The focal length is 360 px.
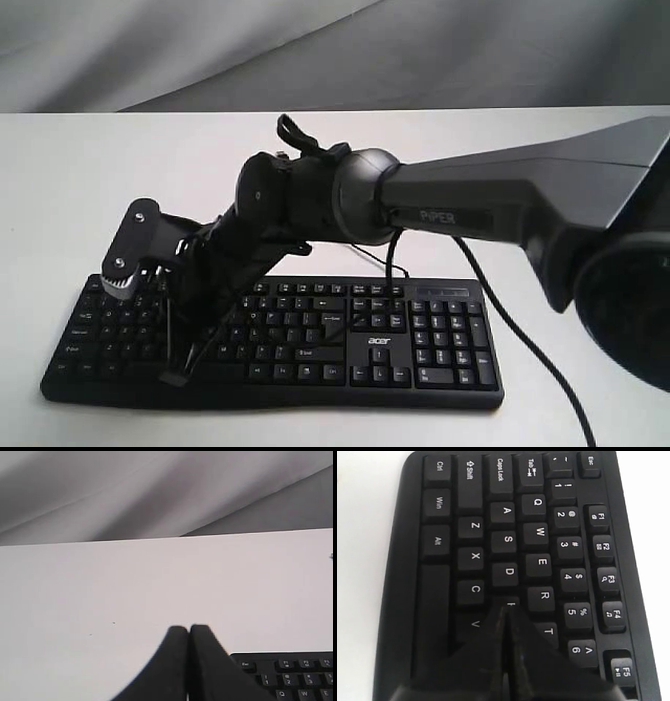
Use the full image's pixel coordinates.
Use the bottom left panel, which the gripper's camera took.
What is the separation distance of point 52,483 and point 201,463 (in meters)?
0.296

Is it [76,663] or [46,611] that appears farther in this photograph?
[46,611]

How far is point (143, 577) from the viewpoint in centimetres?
53.5

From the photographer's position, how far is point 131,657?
408 millimetres

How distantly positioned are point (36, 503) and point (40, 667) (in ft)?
1.440

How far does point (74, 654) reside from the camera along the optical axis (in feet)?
1.375

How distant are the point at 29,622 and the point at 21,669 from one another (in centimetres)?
8.0

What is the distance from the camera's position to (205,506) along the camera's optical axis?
2.569ft

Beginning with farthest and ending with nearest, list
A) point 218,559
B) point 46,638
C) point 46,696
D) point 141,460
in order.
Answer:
1. point 141,460
2. point 218,559
3. point 46,638
4. point 46,696

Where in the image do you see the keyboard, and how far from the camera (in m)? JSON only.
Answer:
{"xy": [319, 685], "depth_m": 0.322}

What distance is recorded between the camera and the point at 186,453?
704 mm

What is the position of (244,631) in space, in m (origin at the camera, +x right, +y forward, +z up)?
(0.093, 0.425, -0.066)

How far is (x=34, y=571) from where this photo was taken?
22.54 inches

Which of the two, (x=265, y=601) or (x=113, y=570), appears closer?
(x=265, y=601)

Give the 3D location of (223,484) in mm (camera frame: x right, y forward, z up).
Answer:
(118, 753, 192)

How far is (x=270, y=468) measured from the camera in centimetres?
73.1

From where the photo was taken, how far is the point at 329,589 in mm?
476

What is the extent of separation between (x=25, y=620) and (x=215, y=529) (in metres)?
0.480
